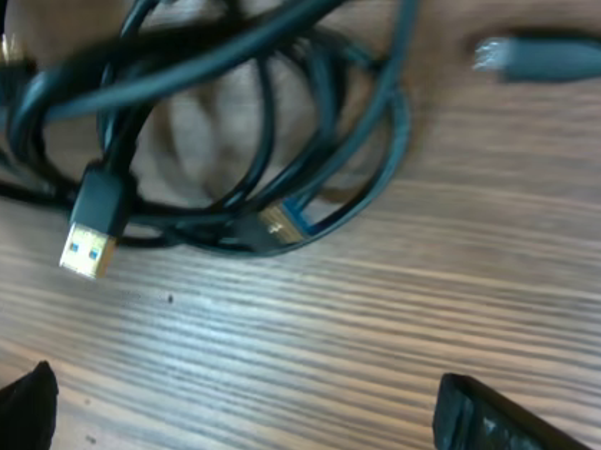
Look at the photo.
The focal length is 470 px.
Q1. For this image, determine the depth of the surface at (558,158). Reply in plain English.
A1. Measured from the camera, the surface at (558,158) is 15.6 centimeters away.

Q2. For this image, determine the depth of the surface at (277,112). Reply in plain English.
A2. Measured from the camera, the surface at (277,112) is 18.0 centimeters away.

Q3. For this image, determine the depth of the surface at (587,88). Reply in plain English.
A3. Measured from the camera, the surface at (587,88) is 14.7 centimeters away.

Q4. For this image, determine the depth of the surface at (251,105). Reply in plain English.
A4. Measured from the camera, the surface at (251,105) is 18.2 centimeters away.

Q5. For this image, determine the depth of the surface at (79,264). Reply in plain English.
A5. Measured from the camera, the surface at (79,264) is 12.5 centimeters away.

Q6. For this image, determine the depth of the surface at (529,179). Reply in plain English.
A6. Measured from the camera, the surface at (529,179) is 16.1 centimeters away.

